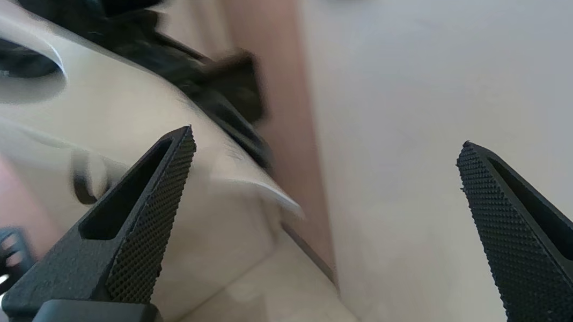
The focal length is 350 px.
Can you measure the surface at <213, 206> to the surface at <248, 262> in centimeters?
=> 25 centimetres
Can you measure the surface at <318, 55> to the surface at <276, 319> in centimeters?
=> 73 centimetres
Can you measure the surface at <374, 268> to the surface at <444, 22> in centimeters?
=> 48 centimetres
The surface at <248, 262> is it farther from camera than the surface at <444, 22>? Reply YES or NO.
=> YES
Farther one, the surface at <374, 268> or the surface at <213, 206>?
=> the surface at <213, 206>
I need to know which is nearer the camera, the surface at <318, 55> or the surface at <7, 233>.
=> the surface at <318, 55>
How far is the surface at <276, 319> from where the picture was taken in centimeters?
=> 90 centimetres
